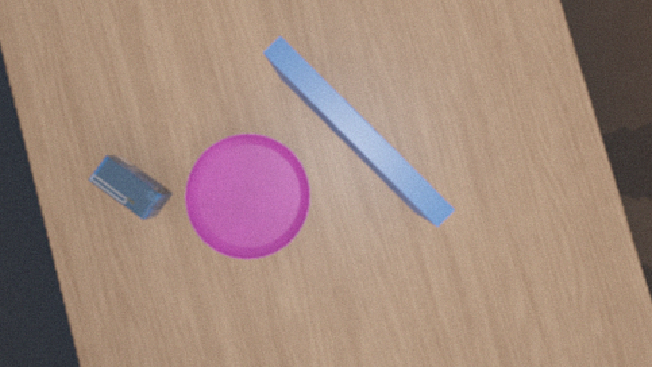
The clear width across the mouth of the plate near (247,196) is 0.13 meters.
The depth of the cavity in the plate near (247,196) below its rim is 0.01 meters.
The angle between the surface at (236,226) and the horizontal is 0°.
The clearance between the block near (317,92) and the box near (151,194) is 0.17 meters.
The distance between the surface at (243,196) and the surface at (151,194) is 0.10 meters.
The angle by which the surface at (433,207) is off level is 0°.
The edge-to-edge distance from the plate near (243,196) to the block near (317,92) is 0.05 meters.
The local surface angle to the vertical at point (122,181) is 90°.
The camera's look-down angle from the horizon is 88°.
